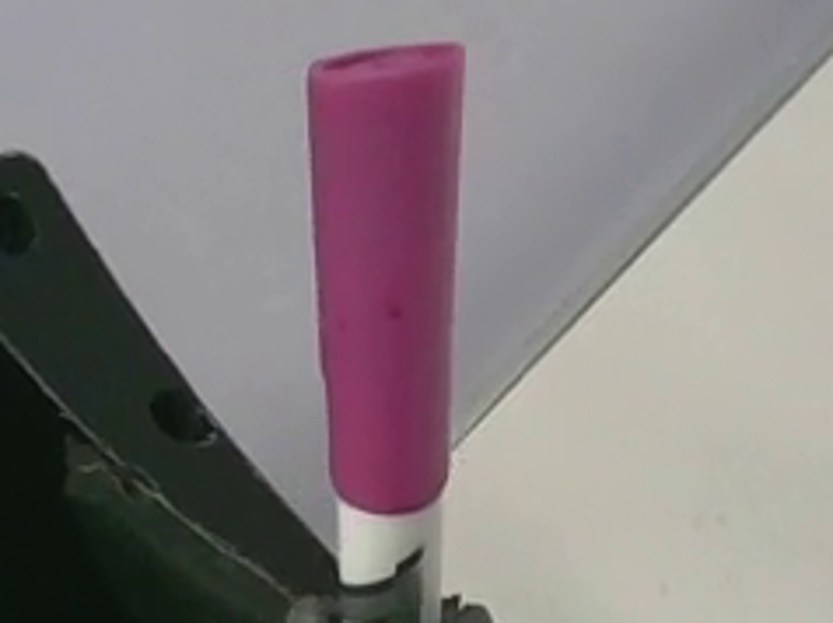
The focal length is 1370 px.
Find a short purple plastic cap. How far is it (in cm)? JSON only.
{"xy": [383, 106], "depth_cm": 9.8}
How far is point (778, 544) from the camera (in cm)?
58.5
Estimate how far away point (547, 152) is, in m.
0.779
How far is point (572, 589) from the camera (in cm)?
63.8
